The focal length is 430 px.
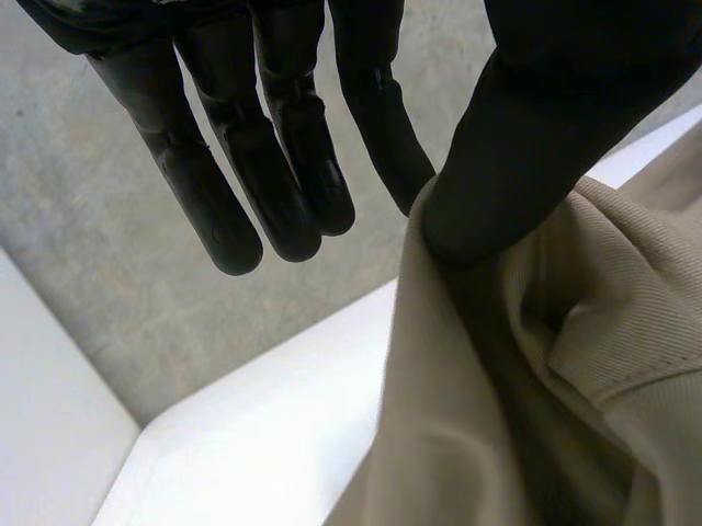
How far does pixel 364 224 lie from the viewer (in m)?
0.694

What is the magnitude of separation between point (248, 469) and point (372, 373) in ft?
0.508

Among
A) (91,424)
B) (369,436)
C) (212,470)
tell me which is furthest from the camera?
(91,424)

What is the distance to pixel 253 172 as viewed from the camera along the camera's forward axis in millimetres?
127

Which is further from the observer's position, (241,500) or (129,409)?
(129,409)

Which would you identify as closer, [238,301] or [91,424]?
[91,424]

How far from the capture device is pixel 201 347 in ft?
2.245

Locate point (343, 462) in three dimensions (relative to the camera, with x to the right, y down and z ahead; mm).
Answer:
(-7, 161, 351)

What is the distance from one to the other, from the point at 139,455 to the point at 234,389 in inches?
5.73

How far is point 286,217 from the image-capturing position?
0.130 meters

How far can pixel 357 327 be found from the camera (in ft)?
2.004

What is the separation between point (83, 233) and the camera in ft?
2.034

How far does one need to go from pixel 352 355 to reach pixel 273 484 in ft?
0.627

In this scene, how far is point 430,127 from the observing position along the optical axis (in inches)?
26.95

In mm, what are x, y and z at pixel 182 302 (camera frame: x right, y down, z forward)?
(-262, 56, 665)

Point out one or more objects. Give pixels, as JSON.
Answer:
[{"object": "cloth", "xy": [548, 384]}]

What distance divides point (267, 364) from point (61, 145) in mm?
423

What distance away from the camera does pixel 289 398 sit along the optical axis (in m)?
0.506
